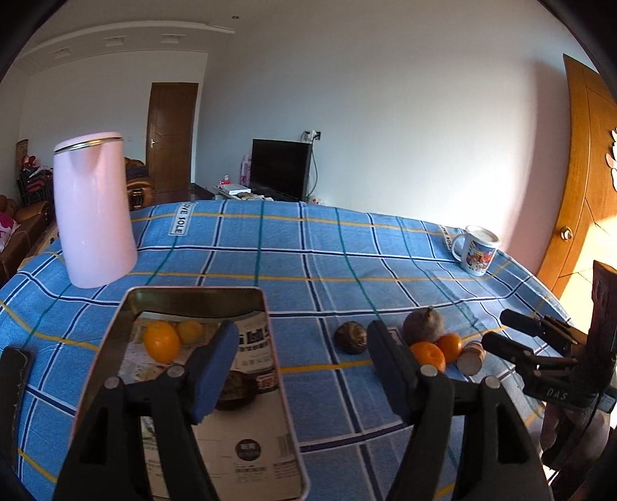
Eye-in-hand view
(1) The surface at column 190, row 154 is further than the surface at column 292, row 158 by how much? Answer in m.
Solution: approximately 2.01 meters
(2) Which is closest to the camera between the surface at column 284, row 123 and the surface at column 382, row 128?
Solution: the surface at column 382, row 128
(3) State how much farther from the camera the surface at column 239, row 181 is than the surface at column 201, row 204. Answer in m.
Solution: approximately 2.14 meters
